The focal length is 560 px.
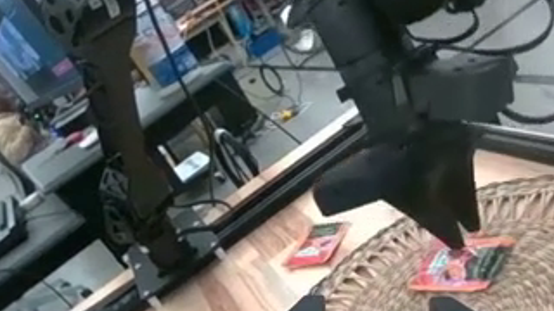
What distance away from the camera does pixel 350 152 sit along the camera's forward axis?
837 millimetres

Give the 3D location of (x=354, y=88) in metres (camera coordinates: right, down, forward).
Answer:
(0.055, -0.046, 0.400)

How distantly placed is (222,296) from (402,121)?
379mm

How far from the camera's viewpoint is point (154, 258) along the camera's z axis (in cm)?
77.1

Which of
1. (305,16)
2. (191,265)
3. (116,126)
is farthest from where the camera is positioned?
(191,265)

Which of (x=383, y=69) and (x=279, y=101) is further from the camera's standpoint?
(x=279, y=101)

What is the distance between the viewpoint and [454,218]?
16.19 inches

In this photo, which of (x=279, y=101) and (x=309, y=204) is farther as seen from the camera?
(x=279, y=101)

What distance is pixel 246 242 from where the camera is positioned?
0.766 metres

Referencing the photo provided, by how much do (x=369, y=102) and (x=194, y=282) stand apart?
1.447 feet

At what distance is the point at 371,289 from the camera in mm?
520

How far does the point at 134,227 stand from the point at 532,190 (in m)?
0.486

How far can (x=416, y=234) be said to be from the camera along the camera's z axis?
559 millimetres

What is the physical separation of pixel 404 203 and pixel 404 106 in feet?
0.231

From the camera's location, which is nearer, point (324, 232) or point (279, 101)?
point (324, 232)

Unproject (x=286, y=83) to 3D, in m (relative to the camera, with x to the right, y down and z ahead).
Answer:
(0.097, -0.616, 5.030)

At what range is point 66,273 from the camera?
1063mm

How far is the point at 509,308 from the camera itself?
402mm

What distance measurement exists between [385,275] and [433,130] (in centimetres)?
18.8

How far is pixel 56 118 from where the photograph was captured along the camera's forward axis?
1445 millimetres

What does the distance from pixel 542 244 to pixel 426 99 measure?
0.569 ft

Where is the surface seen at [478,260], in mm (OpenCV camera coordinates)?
(176, 91, 472)

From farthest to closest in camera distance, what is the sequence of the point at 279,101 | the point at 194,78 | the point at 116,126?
the point at 279,101
the point at 194,78
the point at 116,126
